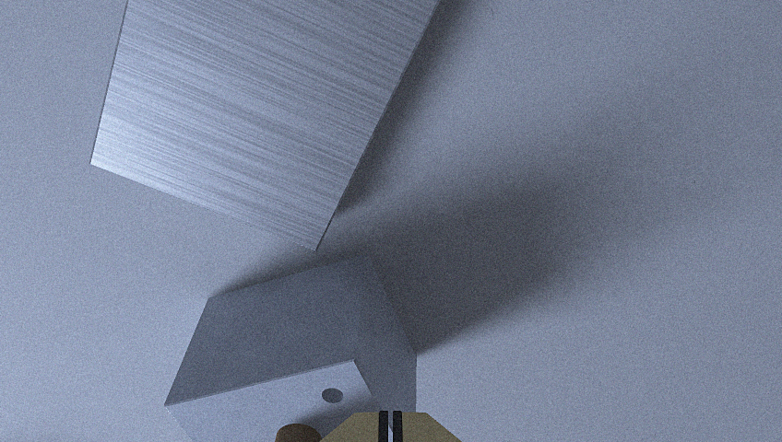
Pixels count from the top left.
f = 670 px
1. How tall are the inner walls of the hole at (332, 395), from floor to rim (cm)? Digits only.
0.3
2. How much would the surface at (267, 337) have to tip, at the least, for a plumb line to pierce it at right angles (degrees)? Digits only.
90
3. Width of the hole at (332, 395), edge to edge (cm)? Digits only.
0.7
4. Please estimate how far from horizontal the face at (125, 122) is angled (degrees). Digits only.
0
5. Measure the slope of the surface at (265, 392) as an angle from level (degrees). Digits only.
0
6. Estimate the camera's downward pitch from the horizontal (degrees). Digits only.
57
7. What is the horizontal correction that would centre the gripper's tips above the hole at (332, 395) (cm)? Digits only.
8.2
